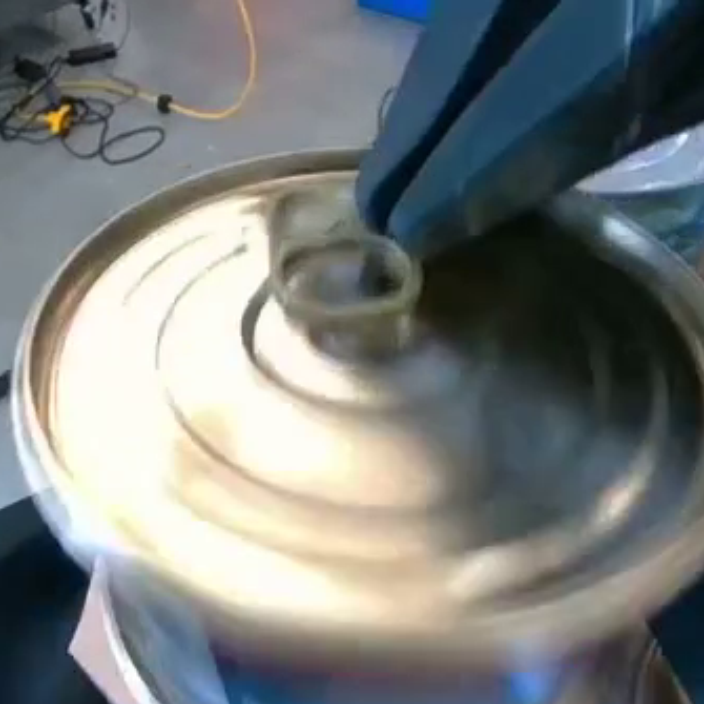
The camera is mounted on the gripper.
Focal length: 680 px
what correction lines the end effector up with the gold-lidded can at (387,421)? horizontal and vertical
right: 1 mm and up: 21 mm
